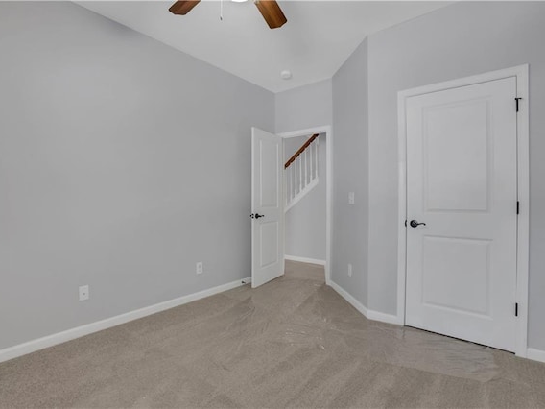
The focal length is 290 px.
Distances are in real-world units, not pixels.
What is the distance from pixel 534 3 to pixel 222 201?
314cm

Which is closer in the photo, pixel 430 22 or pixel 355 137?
pixel 430 22

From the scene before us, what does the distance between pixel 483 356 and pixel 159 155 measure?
317 cm

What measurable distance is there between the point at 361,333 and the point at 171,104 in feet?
9.29

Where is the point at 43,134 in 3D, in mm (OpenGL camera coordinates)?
(-1727, 525, -2103)

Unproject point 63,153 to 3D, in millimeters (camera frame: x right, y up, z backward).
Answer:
(-1646, 405, -2203)

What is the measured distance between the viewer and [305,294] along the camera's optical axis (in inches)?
136

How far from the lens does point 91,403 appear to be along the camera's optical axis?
154cm

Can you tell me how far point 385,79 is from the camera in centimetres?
269

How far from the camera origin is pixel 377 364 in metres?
1.99

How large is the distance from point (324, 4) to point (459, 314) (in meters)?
2.73

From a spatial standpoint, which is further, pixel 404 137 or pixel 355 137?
pixel 355 137

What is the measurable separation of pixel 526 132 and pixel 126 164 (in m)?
3.20

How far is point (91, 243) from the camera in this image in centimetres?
237

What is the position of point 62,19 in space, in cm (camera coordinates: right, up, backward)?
(-164, 144, -218)

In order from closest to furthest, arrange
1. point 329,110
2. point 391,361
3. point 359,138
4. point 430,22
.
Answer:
1. point 391,361
2. point 430,22
3. point 359,138
4. point 329,110

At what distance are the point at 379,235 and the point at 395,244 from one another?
0.16 m

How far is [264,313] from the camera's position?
2.84m

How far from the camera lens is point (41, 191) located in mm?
2099

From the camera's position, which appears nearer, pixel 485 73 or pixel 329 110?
pixel 485 73

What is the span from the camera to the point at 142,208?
2.70 metres

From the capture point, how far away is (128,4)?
2280 mm

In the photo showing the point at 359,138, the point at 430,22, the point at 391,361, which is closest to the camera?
the point at 391,361
